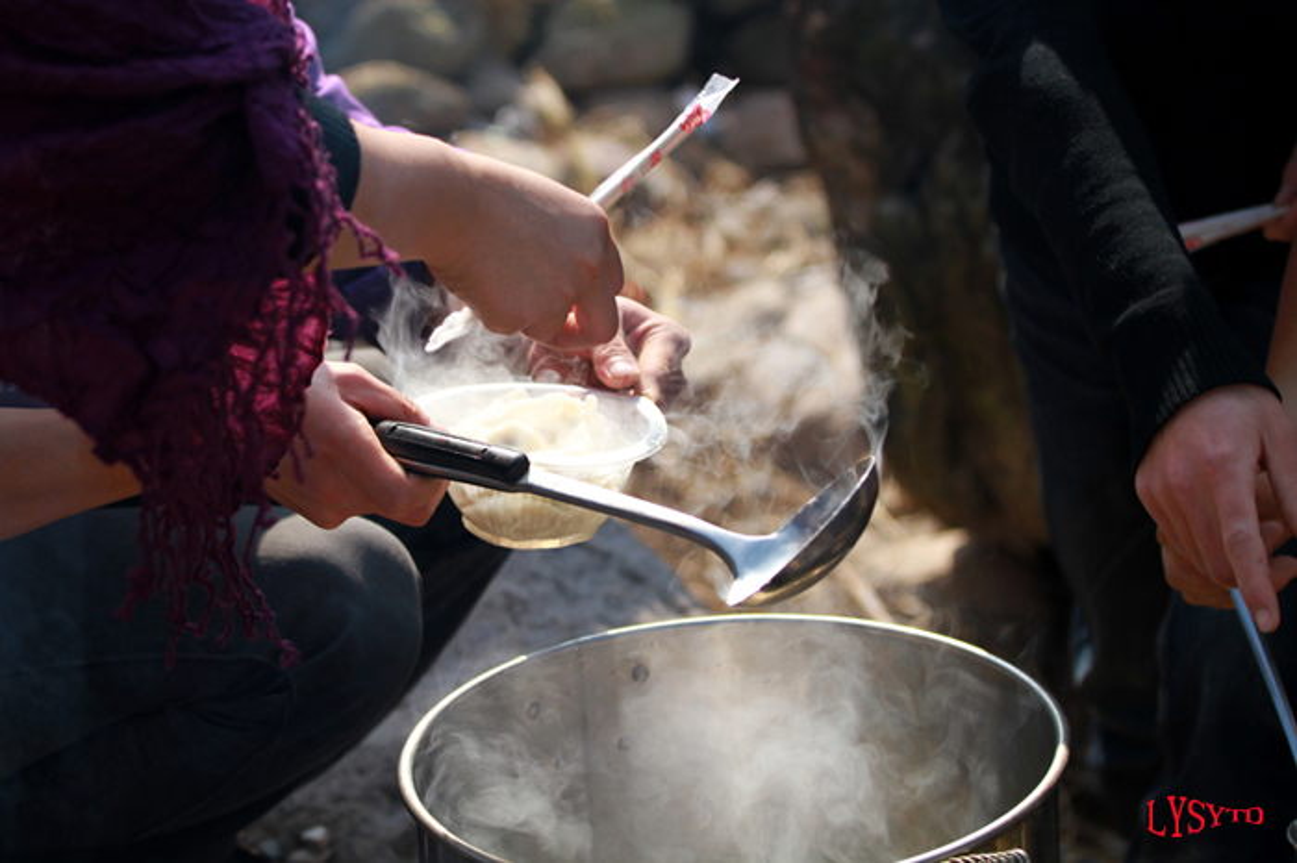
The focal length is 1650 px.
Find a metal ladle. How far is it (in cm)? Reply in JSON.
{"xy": [738, 550], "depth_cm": 92.9}
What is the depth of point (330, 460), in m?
0.914
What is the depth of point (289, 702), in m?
1.041
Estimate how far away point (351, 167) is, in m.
0.872
